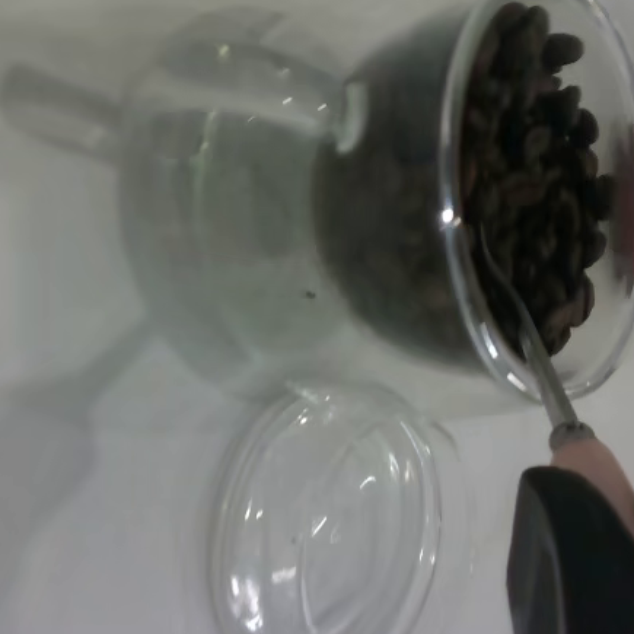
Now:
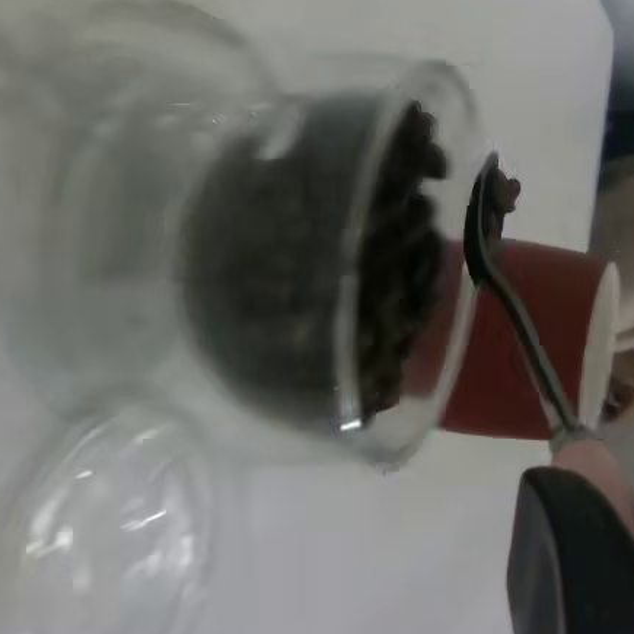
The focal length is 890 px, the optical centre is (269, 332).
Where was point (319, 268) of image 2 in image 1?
[430, 240]
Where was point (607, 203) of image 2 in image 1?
out of view
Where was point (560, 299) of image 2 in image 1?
out of view
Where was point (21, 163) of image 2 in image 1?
[154, 191]
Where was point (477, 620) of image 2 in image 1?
out of view
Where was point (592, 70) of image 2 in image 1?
out of view
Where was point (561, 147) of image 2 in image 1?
out of view
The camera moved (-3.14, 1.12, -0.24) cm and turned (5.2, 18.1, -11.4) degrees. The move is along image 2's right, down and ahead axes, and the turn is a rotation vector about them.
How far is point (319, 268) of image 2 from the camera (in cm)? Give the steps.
Match in image 1: (430, 240)
Lens distortion: small
Corrected for the turn = (430, 240) rotated by (-5.2, -18.1, 11.4) degrees = (155, 327)
Parallax in x = 155 - 319 = -164 px
Pixels from centre = 155 - 269 = -114 px
Depth = (focal length * move right - pixels from centre * move ahead) / parallax = (890 * (-3.14) - (-114) * (-0.24)) / (-164) = (-2794.6 - 27.36) / (-164) = -2821.96 / (-164) = 17.2 cm
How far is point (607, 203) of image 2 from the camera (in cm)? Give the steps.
Match in image 1: out of view, so can't triangulate
Estimated depth ≈ 95.9 cm
